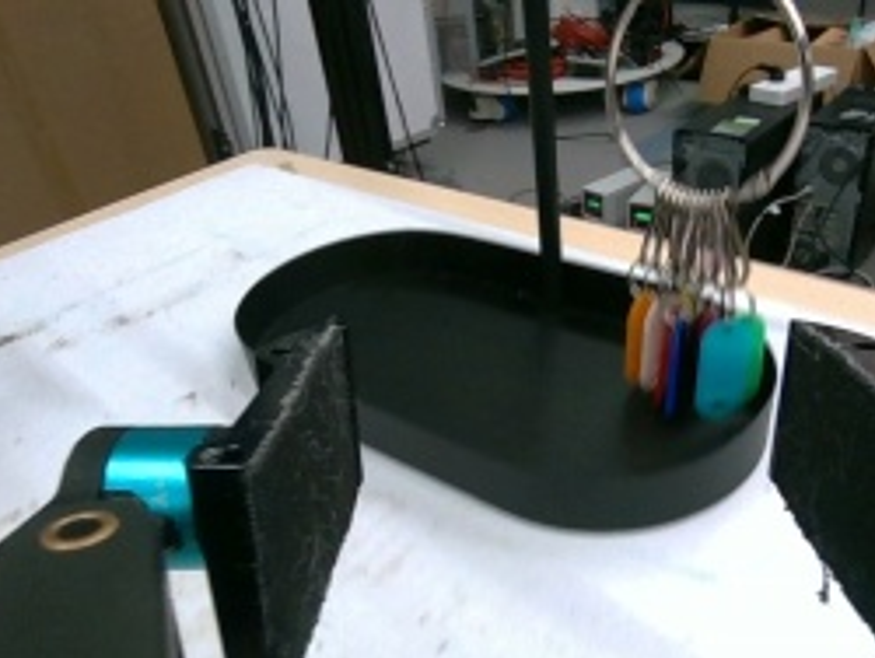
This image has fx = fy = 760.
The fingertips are 5.9 inches off the tabletop.
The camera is 8.8 inches above the tabletop.
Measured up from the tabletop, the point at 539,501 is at 0.6 inches.
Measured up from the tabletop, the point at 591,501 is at 0.7 inches.
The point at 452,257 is 0.7 inches above the tabletop.
